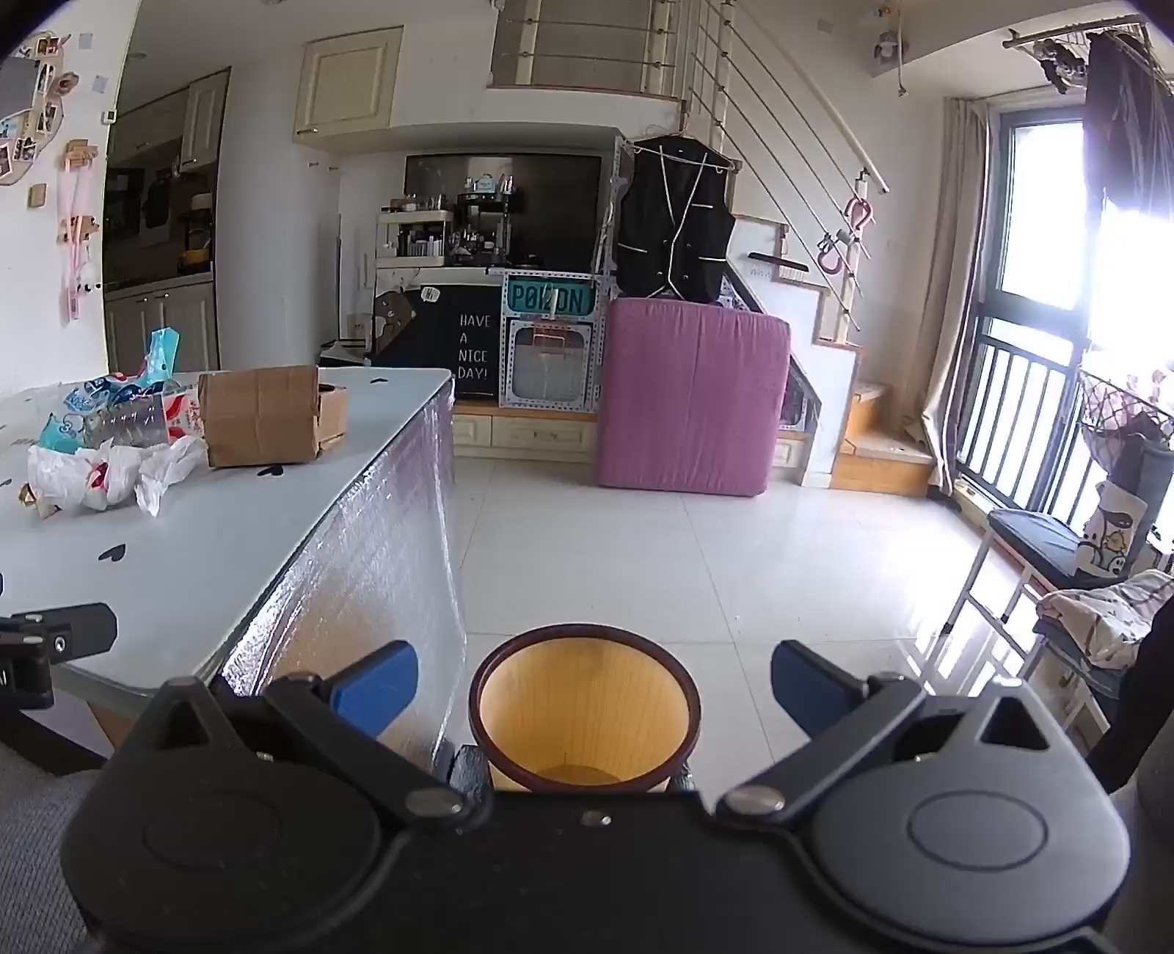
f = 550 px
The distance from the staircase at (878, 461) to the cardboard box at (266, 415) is 2.66 m.
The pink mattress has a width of 0.74 m.
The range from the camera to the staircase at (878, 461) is 2.48 m.
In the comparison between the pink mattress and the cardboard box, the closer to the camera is the cardboard box.
